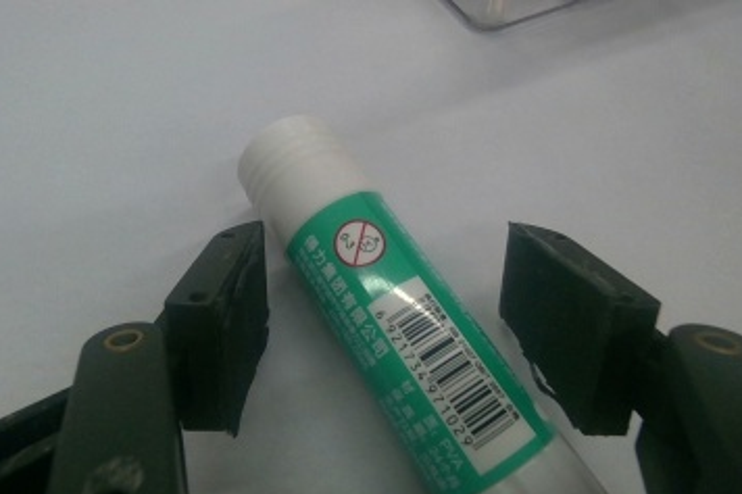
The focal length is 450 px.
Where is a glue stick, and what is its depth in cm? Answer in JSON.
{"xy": [488, 453], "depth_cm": 7.1}
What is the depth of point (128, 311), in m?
0.105
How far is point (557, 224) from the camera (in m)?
0.121
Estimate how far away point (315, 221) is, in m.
0.091
